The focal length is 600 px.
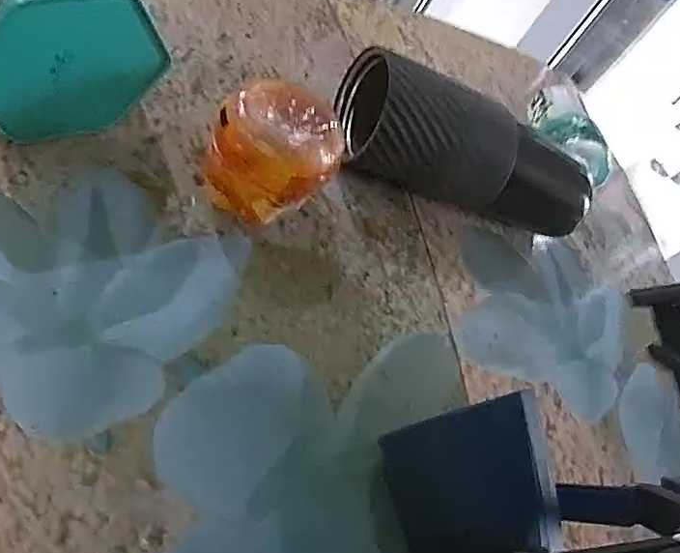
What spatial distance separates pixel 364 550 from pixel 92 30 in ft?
0.902

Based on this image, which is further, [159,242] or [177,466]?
[159,242]

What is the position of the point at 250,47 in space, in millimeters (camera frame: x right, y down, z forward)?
(-55, -170, 413)

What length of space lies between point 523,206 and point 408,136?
101mm

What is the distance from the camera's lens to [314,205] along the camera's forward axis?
348 millimetres

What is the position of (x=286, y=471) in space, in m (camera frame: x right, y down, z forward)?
(-0.023, 0.087, 0.255)

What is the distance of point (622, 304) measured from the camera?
1.503 ft

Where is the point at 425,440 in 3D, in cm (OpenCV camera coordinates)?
(3.9, 6.9, 25.1)

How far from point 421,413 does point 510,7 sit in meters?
1.660

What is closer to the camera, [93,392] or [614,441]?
[93,392]

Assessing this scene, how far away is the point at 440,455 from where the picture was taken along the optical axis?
0.803ft

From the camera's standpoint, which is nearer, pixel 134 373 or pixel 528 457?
pixel 528 457

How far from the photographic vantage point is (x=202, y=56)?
1.266 ft

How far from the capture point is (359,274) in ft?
1.099

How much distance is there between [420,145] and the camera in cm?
33.4

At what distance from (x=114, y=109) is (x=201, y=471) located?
0.200 metres

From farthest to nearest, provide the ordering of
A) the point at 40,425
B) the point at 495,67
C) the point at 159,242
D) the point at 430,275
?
1. the point at 495,67
2. the point at 430,275
3. the point at 159,242
4. the point at 40,425

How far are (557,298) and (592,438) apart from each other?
10.1 cm

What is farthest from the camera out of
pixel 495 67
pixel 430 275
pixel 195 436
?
pixel 495 67

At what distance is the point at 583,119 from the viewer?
0.456 m

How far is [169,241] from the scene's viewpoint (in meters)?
0.292

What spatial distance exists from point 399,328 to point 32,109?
0.744 feet

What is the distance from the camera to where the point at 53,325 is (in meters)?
0.242
